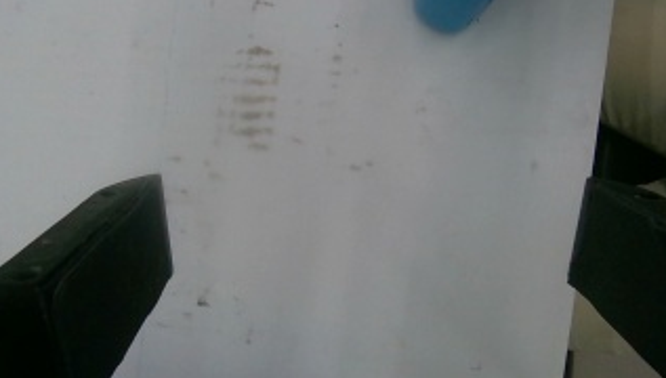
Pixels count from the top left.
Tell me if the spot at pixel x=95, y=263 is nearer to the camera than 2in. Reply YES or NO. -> NO
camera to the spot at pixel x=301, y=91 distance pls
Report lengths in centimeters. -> Looks like 32cm.
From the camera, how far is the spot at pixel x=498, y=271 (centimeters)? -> Roughly 33cm.
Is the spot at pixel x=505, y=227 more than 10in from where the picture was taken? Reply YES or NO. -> YES
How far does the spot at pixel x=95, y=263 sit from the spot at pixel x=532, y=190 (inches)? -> 12in or so.
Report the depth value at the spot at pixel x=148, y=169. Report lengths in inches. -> Roughly 13in from the viewpoint.
